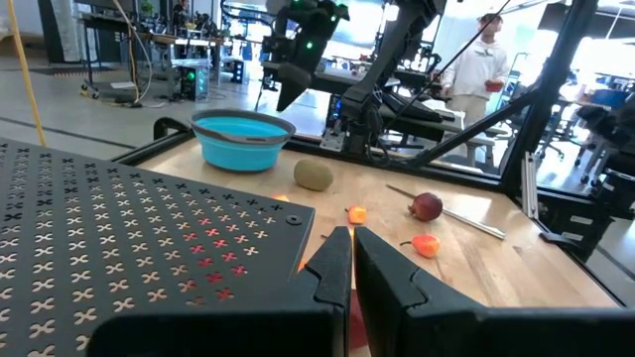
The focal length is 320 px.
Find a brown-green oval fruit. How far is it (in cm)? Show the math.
Pixel: (312, 174)
Edge pixels: (295, 169), (332, 181)
Size in pixels = √((332 - 295)² + (181 - 169)²) = 39 px
True size ≈ 6.8 cm
Depth = focal length · true size / size in pixels = 320 · 6.8 / 39 = 55.8 cm
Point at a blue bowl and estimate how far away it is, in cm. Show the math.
Pixel: (243, 137)
Edge pixels: (195, 134), (281, 146)
Size in pixels = √((281 - 195)² + (146 - 134)²) = 87 px
True size ≈ 14.9 cm
Depth = focal length · true size / size in pixels = 320 · 14.9 / 87 = 54.8 cm
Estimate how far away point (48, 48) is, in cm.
492.6
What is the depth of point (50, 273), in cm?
11.9
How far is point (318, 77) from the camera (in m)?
1.161
